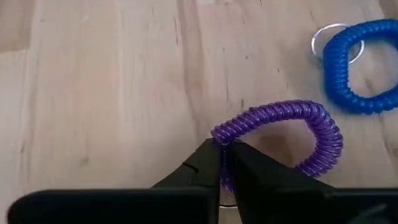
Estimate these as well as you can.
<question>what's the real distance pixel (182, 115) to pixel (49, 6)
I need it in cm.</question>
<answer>around 12.3 cm</answer>
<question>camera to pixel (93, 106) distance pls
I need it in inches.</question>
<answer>around 4.9 in</answer>
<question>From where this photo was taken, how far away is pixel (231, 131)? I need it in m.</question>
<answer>around 0.094 m</answer>
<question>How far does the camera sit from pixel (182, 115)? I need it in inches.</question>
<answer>around 4.7 in</answer>
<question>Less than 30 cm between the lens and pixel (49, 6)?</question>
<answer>yes</answer>
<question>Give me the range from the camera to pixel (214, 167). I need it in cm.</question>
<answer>around 7.1 cm</answer>
